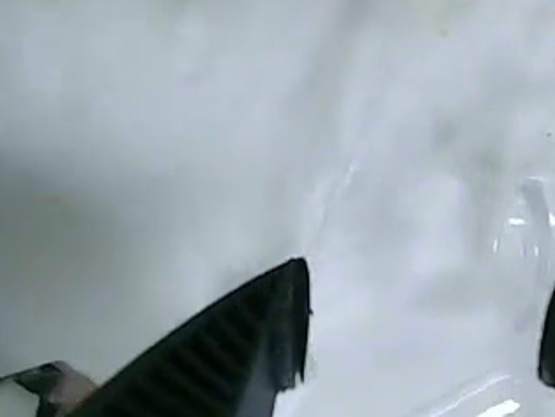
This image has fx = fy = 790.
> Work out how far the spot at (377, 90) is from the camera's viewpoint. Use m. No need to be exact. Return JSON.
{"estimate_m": 0.18}
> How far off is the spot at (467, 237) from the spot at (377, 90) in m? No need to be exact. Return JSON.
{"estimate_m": 0.04}
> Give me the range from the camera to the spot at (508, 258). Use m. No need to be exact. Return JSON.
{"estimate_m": 0.19}
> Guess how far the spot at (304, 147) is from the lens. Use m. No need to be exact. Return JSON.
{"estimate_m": 0.19}
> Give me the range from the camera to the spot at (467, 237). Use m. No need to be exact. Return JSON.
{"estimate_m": 0.19}
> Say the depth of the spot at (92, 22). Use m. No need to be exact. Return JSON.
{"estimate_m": 0.18}
